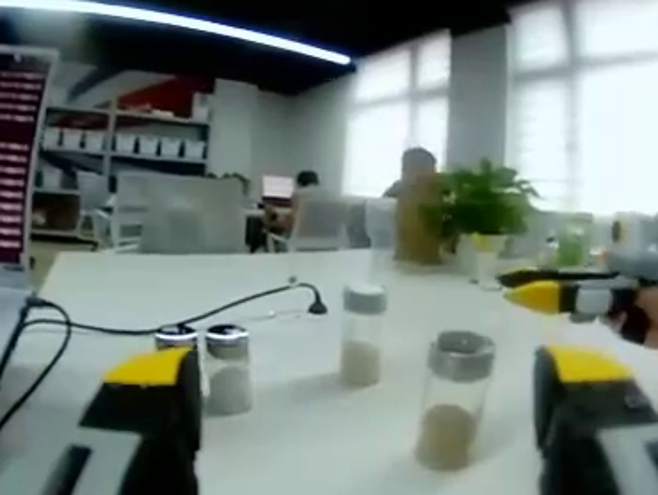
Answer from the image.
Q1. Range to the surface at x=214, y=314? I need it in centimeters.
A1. Approximately 59.9 centimeters.

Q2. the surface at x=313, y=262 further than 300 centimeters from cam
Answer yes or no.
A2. no

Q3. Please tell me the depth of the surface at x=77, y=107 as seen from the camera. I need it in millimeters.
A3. 3851 millimeters, roughly.

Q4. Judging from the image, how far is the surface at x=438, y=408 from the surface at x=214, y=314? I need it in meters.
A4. Somewhere around 0.424 meters.

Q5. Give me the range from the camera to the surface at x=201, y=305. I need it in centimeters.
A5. I'd say 69.9 centimeters.

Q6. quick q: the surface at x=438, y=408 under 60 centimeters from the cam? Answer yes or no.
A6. yes

